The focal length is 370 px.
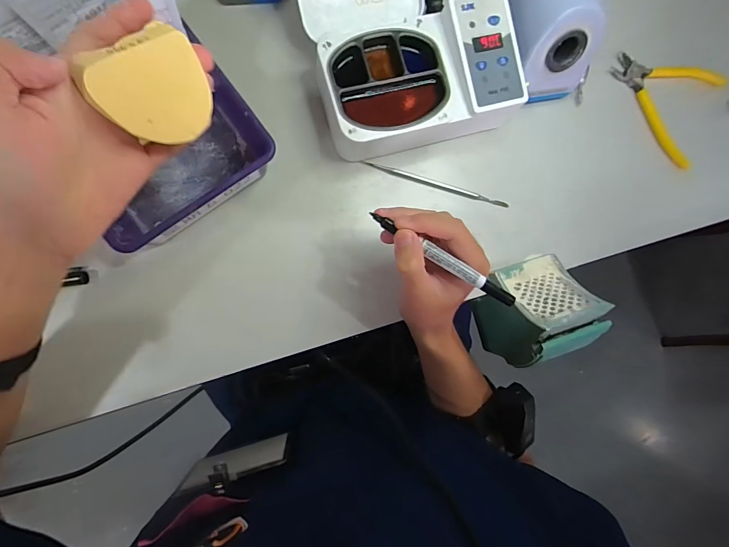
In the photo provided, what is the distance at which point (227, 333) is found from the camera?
37.4 cm

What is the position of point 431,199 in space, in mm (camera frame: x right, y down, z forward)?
(73, -81, 404)

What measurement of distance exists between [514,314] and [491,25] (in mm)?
282

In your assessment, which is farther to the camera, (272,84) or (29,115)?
(272,84)

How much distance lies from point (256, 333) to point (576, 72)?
0.441 m

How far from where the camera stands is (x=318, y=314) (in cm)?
38.7

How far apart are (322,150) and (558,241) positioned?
87.7 centimetres

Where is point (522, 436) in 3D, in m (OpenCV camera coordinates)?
(0.165, 0.171, 0.385)

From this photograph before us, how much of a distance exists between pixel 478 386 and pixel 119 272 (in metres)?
0.377

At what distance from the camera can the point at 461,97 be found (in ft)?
1.162

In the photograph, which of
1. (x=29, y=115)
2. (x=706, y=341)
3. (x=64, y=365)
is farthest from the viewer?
(x=706, y=341)

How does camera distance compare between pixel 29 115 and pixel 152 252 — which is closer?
pixel 29 115

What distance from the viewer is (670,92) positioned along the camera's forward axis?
626mm

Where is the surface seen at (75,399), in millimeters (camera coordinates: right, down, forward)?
(-267, 116, 341)

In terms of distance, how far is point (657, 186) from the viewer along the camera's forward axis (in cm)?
65.1

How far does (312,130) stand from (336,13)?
111 millimetres

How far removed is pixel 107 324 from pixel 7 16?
9.72 inches

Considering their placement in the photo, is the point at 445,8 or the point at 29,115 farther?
the point at 445,8

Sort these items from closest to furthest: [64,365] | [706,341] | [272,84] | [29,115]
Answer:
[29,115] → [64,365] → [272,84] → [706,341]

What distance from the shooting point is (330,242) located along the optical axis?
0.380 meters

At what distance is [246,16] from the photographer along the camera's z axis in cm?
38.6

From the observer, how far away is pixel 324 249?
1.247 feet

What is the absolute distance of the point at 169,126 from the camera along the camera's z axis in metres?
0.239
